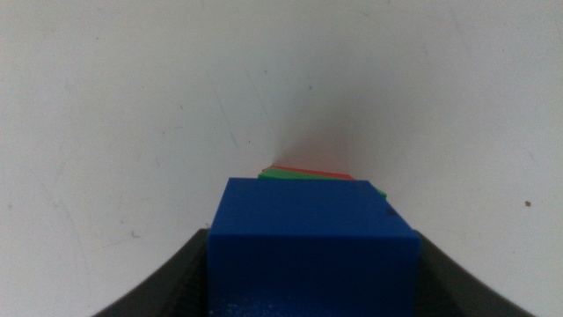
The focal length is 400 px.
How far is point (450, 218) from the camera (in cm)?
24.5
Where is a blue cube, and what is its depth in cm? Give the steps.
Location: (313, 245)
Edge pixels: (208, 247), (419, 247)
Apparent span = 419 − 208 = 211 px
True span ≈ 5.6 cm
Depth = focal length × true span ÷ apparent span = 400 × 5.6 ÷ 211 = 10.6 cm
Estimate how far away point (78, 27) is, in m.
0.248
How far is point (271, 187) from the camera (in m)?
0.164
